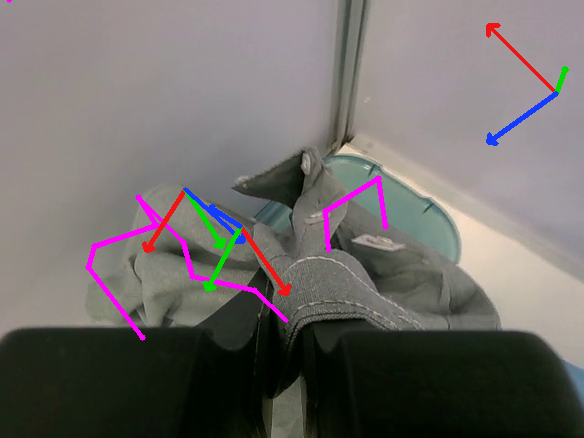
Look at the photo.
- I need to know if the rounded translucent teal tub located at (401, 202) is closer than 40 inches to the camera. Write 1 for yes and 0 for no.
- 1
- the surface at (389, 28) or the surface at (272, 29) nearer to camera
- The surface at (272, 29)
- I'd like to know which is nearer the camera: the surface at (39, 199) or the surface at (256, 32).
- The surface at (39, 199)
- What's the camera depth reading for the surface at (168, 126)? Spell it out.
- Thirteen inches
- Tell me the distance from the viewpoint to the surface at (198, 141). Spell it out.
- Fifteen inches
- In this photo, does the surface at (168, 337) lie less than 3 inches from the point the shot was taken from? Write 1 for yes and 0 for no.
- 1
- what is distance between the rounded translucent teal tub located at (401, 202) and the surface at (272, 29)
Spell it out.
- Twelve inches
